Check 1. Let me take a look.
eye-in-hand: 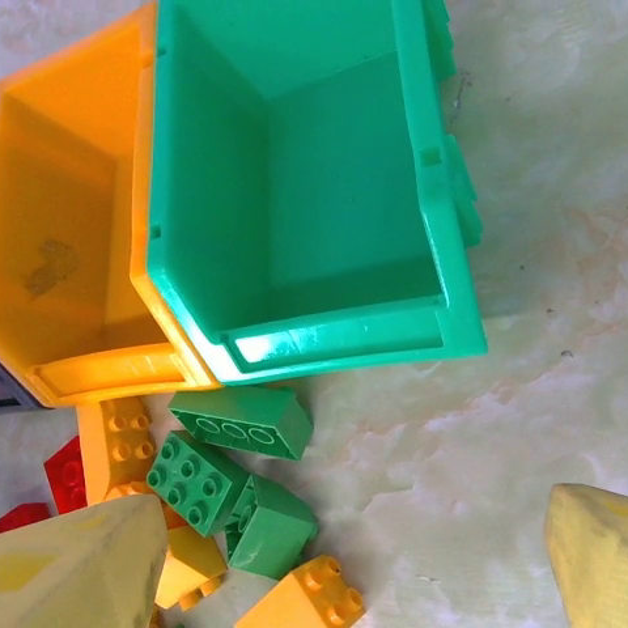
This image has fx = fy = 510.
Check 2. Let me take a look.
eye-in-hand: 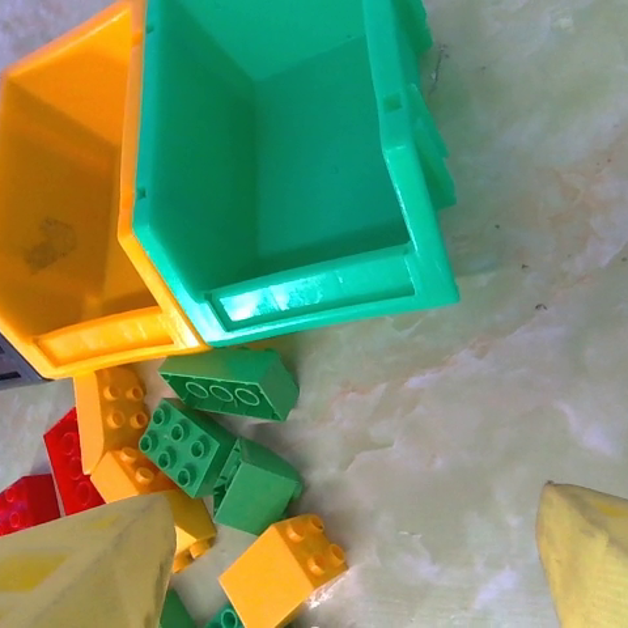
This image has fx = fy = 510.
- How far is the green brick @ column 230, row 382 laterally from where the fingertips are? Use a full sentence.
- Lining my fingers up with the green brick @ column 230, row 382 takes a sideways move of 0.058 metres to the left.
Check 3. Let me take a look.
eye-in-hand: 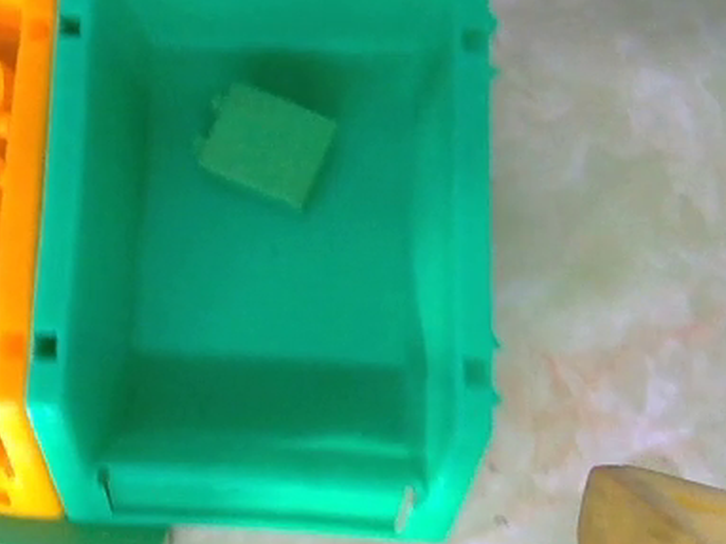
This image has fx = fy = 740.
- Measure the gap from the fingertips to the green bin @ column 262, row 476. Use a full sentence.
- The separation between the fingertips and the green bin @ column 262, row 476 measures 0.139 metres.
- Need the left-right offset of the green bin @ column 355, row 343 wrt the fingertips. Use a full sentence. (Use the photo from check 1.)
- Measured sideways from the fingers, the position of the green bin @ column 355, row 343 is 0.002 metres to the right.
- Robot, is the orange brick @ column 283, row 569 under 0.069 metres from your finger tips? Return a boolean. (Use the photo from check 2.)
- false
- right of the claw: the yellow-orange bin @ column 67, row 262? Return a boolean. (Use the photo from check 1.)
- false
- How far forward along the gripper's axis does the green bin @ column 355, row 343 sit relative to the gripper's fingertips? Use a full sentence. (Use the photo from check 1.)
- The approach-axis offset between the TCP and the green bin @ column 355, row 343 is 0.115 metres.
